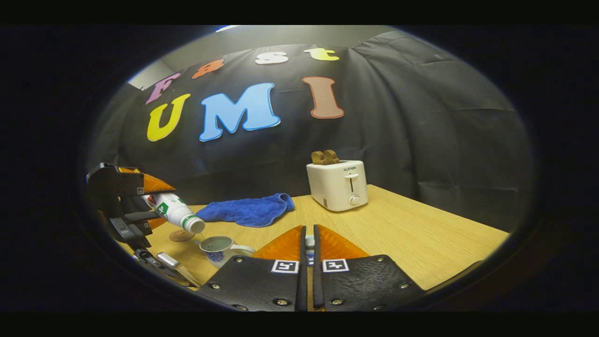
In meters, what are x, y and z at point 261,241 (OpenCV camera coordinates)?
(-0.076, 0.144, 0.307)

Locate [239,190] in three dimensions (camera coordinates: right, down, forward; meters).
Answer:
(-0.253, 0.037, 0.650)

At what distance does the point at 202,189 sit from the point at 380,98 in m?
0.92

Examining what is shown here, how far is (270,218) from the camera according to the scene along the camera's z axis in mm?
420

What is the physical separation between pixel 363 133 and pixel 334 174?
390 millimetres

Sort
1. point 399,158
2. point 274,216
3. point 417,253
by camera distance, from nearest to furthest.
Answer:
point 417,253 → point 274,216 → point 399,158

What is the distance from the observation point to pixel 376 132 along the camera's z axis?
55.5 cm

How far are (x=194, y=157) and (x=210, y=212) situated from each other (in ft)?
1.06

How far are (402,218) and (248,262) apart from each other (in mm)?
334

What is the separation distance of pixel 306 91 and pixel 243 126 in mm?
318

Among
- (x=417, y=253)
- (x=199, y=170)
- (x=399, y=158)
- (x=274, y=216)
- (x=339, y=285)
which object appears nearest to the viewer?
(x=339, y=285)

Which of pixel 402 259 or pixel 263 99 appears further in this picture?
pixel 263 99

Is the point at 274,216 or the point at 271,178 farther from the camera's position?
the point at 271,178

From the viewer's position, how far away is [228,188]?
64.5 cm

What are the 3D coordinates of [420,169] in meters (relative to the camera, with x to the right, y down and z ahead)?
(0.464, -0.060, 0.438)

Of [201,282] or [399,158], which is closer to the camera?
[201,282]

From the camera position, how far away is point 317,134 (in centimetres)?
59.9

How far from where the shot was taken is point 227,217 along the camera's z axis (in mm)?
456

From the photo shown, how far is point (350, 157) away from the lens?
2.092 feet

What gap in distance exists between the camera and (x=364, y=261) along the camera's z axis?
68mm

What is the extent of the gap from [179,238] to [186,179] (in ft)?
1.41

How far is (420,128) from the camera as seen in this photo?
381mm

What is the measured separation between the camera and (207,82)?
20.42 inches
